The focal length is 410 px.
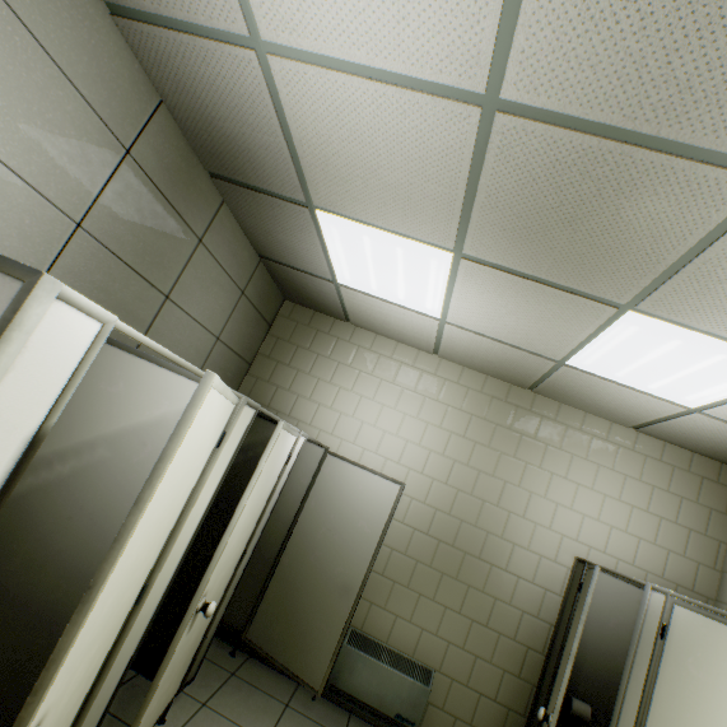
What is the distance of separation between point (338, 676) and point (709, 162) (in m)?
4.05

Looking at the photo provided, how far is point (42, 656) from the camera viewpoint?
1.63m

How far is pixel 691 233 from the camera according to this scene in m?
1.69

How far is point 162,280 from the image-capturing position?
283 cm

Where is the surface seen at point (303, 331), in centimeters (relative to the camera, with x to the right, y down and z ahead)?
(-66, -34, 454)

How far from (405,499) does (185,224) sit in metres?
2.98

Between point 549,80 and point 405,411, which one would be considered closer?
point 549,80

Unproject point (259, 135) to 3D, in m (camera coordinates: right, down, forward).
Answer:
(-0.57, -1.24, 2.29)

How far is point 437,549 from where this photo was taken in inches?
147

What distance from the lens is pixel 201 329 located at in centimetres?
343

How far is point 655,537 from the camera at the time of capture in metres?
3.57

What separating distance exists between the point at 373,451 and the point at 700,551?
120 inches

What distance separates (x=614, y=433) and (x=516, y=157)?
3205 mm

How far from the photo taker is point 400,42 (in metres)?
1.50

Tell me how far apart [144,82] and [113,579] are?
2.42 metres

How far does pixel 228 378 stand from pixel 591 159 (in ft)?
11.5

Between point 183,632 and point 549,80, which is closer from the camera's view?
point 549,80

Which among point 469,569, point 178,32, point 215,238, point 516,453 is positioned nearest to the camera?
point 178,32

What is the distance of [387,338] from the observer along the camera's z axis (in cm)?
441

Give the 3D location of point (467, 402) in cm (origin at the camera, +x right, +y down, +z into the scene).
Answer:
(106, 41, 411)

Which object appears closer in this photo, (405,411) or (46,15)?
(46,15)

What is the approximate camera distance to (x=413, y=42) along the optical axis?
4.86 ft

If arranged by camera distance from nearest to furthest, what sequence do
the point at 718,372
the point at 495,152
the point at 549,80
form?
the point at 549,80
the point at 495,152
the point at 718,372
